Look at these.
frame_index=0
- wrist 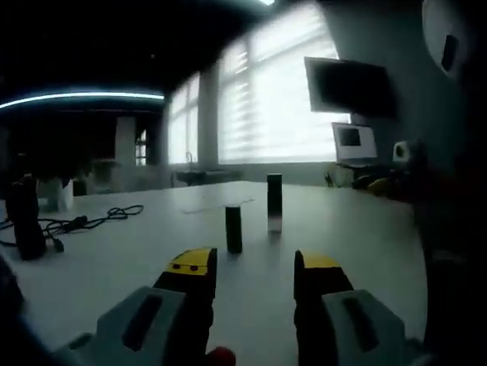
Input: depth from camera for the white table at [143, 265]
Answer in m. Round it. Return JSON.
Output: {"estimate_m": 0.21}
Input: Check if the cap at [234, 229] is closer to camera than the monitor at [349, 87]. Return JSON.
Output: {"estimate": true}
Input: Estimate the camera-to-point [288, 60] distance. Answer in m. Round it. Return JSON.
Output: {"estimate_m": 1.42}
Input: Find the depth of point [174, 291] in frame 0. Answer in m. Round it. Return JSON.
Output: {"estimate_m": 0.06}
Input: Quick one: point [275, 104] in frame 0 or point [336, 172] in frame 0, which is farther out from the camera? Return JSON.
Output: {"estimate": "point [275, 104] in frame 0"}
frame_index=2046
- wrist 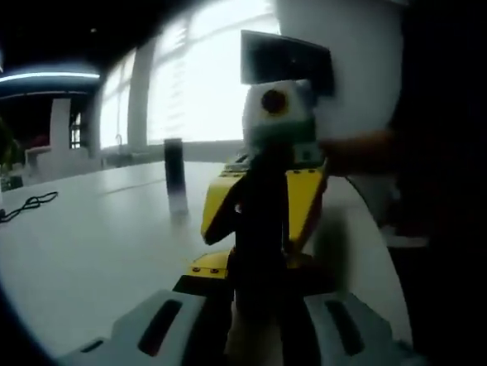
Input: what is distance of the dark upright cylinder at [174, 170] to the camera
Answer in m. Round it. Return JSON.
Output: {"estimate_m": 0.26}
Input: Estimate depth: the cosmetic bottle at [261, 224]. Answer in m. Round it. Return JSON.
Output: {"estimate_m": 0.10}
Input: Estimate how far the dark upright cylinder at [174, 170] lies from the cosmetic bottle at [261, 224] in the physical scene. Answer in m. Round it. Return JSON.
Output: {"estimate_m": 0.21}
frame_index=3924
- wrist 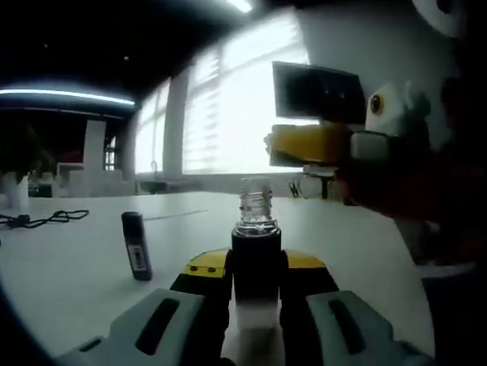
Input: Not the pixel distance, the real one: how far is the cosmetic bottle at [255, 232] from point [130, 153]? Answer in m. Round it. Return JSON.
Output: {"estimate_m": 4.85}
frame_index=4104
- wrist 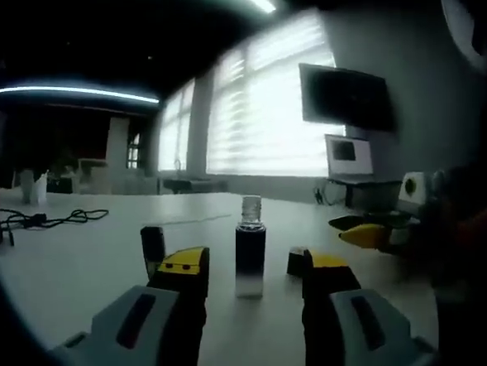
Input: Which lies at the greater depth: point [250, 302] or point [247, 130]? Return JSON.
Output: {"estimate": "point [247, 130]"}
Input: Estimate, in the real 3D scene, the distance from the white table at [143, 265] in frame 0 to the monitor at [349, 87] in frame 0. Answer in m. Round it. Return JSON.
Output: {"estimate_m": 1.18}
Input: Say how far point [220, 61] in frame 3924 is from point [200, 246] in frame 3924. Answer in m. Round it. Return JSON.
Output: {"estimate_m": 2.30}
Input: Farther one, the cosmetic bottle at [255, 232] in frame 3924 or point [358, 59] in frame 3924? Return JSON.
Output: {"estimate": "point [358, 59] in frame 3924"}
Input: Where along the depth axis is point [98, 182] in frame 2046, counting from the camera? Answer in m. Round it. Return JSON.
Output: {"estimate_m": 0.54}
